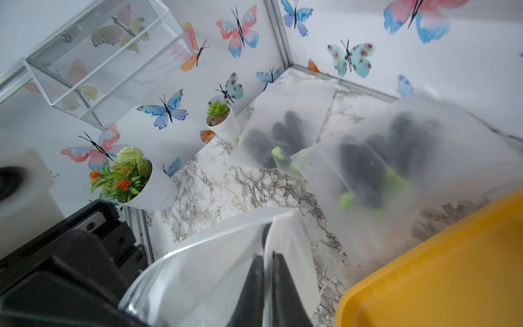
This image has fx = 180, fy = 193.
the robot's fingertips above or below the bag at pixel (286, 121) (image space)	below
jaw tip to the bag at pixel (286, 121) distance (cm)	43.6
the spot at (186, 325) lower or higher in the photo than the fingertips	lower
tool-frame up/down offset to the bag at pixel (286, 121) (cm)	4.3 down
